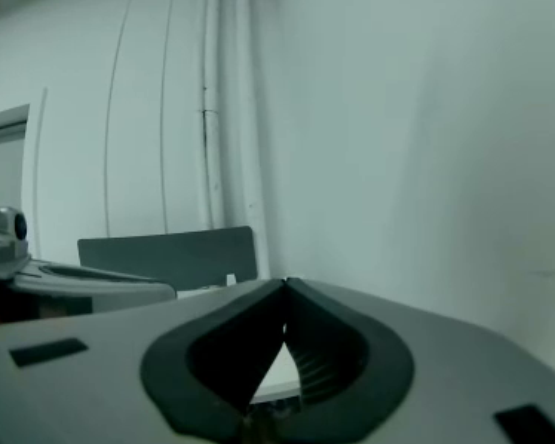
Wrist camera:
The scene depth at the spot at x=376, y=137 is 48.1 centimetres.
The photo places the spot at x=146, y=8 at a depth of 85.2 centimetres.
Measured in 3D, the distance from the spot at x=347, y=11 to the spot at x=460, y=12 is 39.0 centimetres.
The z-distance from the camera to the spot at x=128, y=245 is 86.8 centimetres.
Looking through the camera, the spot at x=169, y=149 is about 98.1 centimetres away.
As far as I can tell, the spot at x=460, y=12 is 18.1 centimetres from the camera.
The actual distance between the spot at x=128, y=245 and the spot at x=272, y=61 is close to 116.2 centimetres.
